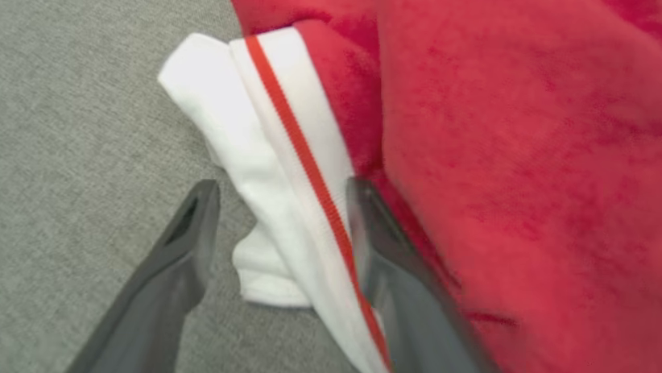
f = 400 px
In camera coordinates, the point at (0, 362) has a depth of 9.9cm.
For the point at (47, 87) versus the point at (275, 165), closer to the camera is the point at (275, 165).
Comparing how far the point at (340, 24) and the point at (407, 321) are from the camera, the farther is the point at (340, 24).
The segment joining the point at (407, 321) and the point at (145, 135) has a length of 9.9cm.
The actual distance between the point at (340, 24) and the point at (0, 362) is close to 13.1cm.
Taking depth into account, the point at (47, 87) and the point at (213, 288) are 10.1cm apart.
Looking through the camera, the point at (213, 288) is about 10.7cm away.
